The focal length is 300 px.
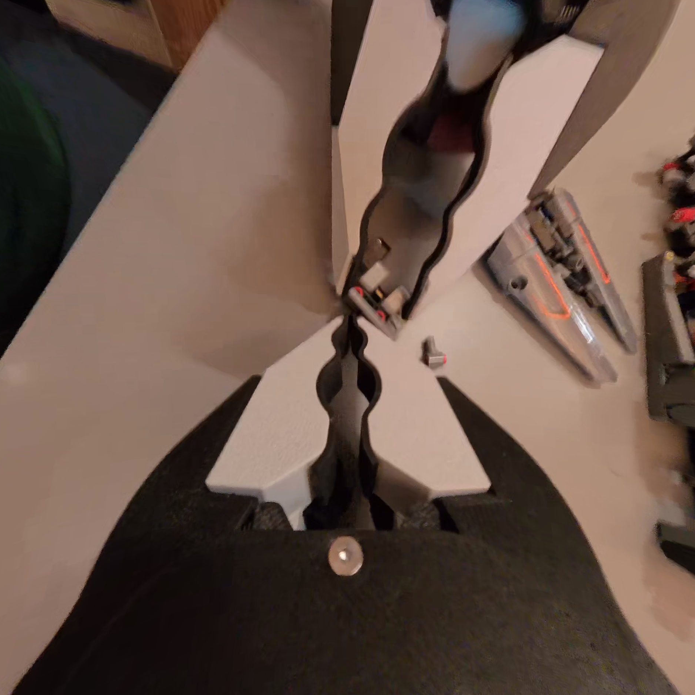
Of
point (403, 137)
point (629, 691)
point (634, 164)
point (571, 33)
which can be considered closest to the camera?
point (629, 691)

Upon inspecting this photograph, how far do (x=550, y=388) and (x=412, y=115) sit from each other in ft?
0.49

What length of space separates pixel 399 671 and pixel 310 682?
11mm

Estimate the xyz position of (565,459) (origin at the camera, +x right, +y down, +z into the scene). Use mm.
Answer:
(113, 59, 154)

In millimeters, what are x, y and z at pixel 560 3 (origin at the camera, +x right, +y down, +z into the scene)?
(61, -98, 86)

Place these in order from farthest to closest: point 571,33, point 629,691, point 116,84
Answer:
point 116,84 → point 571,33 → point 629,691

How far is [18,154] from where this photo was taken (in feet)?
0.53

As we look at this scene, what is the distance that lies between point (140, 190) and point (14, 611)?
0.604 feet

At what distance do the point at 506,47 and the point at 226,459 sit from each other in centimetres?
16.0

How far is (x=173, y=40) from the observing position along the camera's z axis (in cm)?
49.8

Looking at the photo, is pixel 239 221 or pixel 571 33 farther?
pixel 239 221

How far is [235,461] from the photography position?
0.07 meters

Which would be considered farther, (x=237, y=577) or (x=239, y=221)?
(x=239, y=221)

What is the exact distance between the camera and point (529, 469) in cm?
6.7

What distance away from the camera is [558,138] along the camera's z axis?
99 mm

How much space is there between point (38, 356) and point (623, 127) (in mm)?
390

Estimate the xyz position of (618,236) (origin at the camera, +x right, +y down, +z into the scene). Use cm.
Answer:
(17.8, -7.3, 19.6)

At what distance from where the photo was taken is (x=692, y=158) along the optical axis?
212 millimetres

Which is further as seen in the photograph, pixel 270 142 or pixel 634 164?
pixel 634 164

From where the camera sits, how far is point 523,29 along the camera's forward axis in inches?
3.94

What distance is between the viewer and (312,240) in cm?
16.4

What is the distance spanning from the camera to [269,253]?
158 mm

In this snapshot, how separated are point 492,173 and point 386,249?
0.07 meters
